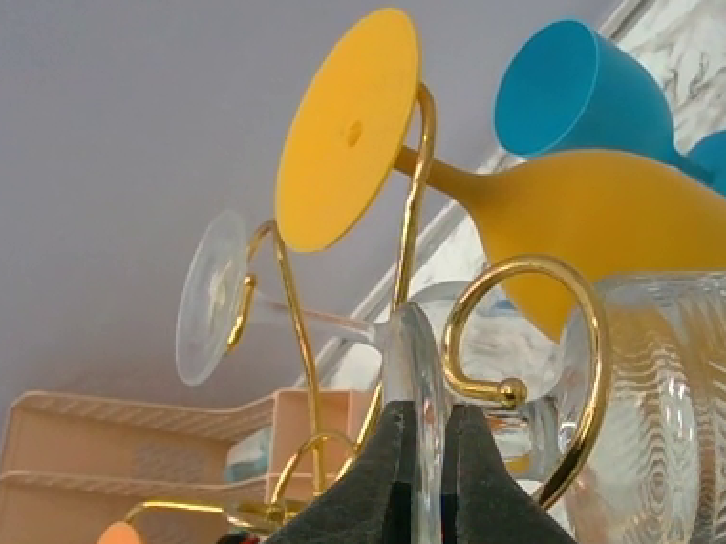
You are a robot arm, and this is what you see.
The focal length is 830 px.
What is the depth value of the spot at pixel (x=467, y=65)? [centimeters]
72.0 centimeters

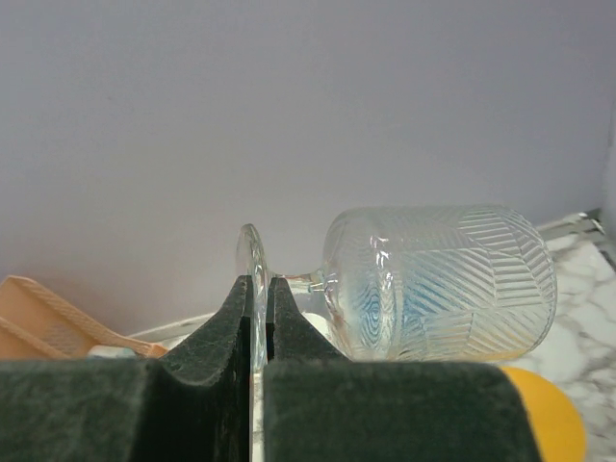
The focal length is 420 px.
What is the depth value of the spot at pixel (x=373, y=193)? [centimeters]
69.7 centimeters

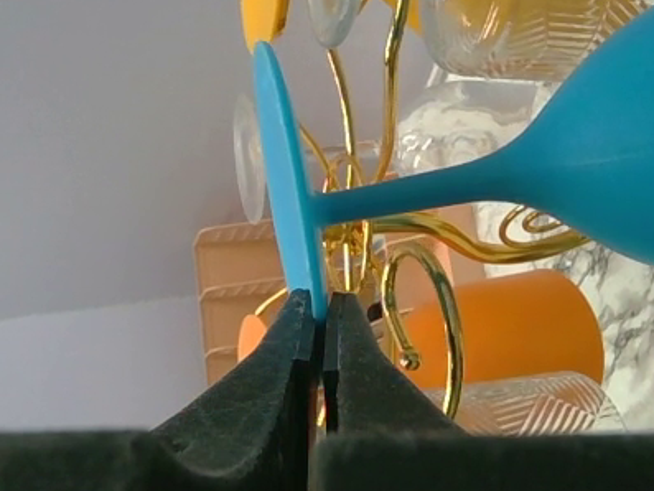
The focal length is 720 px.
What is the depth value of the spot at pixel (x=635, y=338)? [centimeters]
58.1 centimeters

